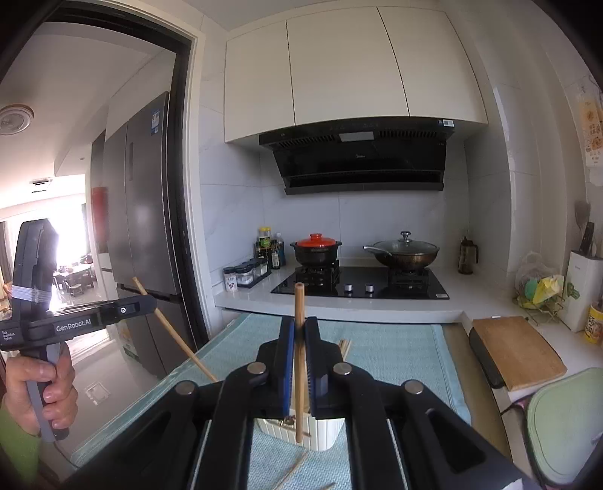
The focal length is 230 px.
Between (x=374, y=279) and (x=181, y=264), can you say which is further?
(x=374, y=279)

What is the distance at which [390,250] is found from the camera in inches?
35.48

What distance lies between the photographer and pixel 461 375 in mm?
443

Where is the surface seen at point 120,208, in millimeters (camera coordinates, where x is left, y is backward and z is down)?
(1094, -1095, -325)

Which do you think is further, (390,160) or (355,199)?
(355,199)

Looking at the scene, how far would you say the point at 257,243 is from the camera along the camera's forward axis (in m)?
1.338

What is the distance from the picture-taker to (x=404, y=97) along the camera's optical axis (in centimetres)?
70.9

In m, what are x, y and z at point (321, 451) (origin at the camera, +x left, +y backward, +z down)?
(-0.045, -0.324, 0.359)

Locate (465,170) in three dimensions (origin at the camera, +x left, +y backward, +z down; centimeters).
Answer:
(-95.0, -98.8, -51.1)

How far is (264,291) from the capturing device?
3.383ft

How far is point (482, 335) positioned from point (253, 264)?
1020 millimetres

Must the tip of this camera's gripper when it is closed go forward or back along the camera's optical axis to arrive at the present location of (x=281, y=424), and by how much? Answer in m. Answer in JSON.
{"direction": "forward", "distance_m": 0.206}

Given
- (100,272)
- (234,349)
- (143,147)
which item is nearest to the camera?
(234,349)

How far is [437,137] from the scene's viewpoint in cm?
80.3

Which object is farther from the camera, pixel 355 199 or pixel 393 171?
pixel 355 199

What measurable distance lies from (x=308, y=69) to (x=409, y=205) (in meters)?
0.889

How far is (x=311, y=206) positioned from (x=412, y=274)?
712mm

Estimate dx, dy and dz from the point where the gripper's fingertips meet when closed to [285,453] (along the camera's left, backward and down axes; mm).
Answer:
(24, -197, 328)

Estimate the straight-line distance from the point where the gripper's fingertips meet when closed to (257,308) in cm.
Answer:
83.7

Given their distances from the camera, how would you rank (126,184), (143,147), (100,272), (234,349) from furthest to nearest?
(100,272) > (126,184) > (143,147) > (234,349)

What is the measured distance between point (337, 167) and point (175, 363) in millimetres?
1491

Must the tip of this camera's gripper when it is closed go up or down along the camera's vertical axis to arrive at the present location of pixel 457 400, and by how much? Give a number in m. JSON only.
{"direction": "down", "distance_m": 0.287}

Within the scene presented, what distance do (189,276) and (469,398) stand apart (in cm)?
109.1

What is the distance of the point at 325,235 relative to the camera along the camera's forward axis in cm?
137.0

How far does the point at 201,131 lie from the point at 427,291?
3.942 feet

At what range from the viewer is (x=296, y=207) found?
1.387 m

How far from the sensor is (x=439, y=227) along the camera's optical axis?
3.680 feet
